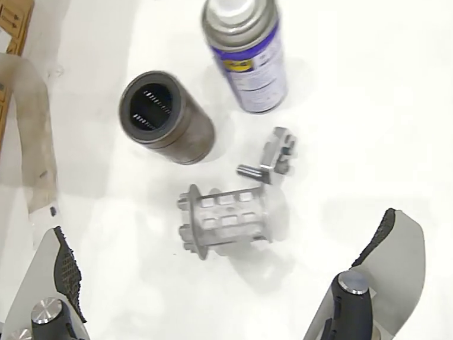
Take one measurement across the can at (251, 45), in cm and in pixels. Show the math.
Actual size: about 4.0 cm
Edge pixels: (214, 55), (281, 38)
Size in pixels = sqrt((281 - 214)^2 + (55 - 38)^2) = 69 px
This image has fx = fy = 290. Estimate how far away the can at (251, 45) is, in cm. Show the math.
Depth = focal length * actual size / size in pixels = 290 * 4.0 / 69 = 16.8 cm
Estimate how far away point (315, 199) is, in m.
0.23
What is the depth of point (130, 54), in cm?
28.1
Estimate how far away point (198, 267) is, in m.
0.25
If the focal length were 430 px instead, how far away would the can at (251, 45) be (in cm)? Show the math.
Depth = focal length * actual size / size in pixels = 430 * 4.0 / 69 = 24.9 cm
